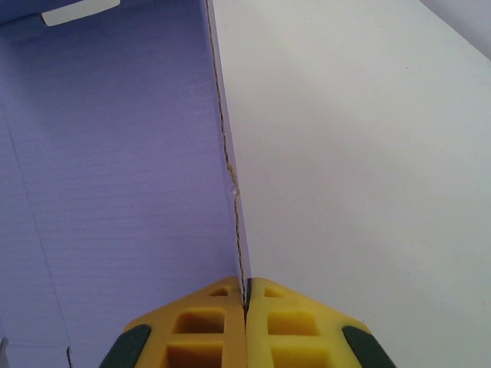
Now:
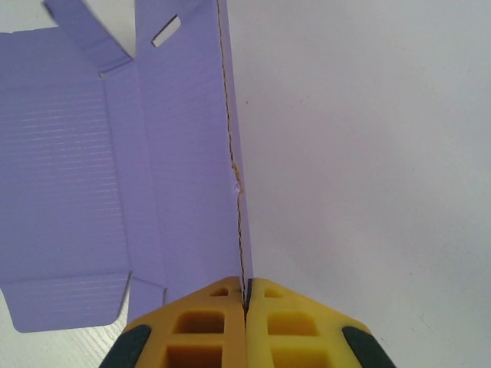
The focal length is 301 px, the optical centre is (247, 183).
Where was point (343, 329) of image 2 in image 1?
on the gripper
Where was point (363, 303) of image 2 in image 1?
hidden
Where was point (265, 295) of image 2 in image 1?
on the gripper
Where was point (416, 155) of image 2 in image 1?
[364, 201]
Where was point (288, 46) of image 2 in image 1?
[248, 91]
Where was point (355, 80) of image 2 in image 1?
[309, 128]
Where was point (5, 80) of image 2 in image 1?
out of view
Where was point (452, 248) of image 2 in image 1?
[399, 293]
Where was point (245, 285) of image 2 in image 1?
on the gripper
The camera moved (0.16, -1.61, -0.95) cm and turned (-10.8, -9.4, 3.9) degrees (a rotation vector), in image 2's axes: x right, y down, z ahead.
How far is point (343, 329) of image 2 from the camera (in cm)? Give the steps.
Match in image 1: it moves with the camera, so can't triangulate
Estimated depth ≈ 6.2 cm
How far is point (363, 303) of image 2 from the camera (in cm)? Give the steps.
Match in image 1: hidden, so can't triangulate
Estimated depth ≈ 21.9 cm
